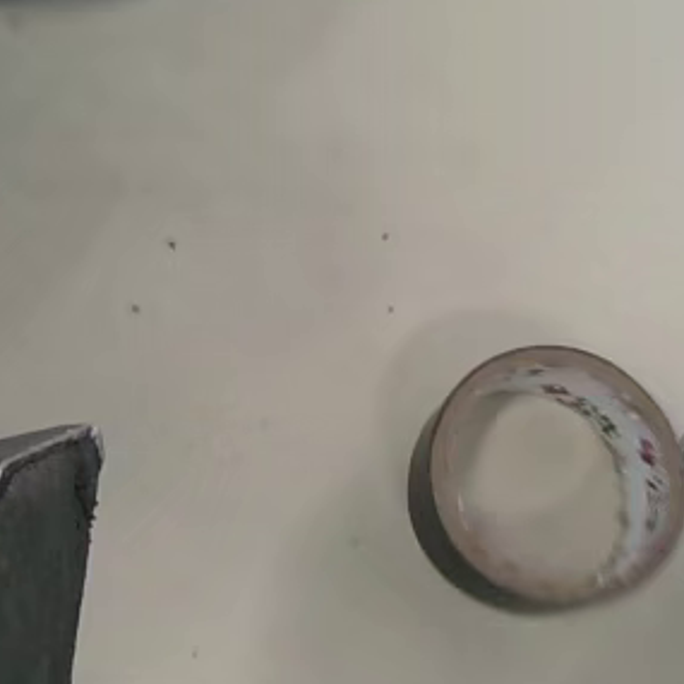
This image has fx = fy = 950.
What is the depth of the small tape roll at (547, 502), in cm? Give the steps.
True size ≈ 5.7 cm
Endpoints: (547, 346), (547, 608)
Size in the image = 608 − 346 = 262 px
Distance from the camera = focal length × true size / size in the image = 950 × 5.7 / 262 = 20.7 cm
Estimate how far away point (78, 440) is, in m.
0.10
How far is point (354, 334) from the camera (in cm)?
20.8
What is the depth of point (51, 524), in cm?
8.6
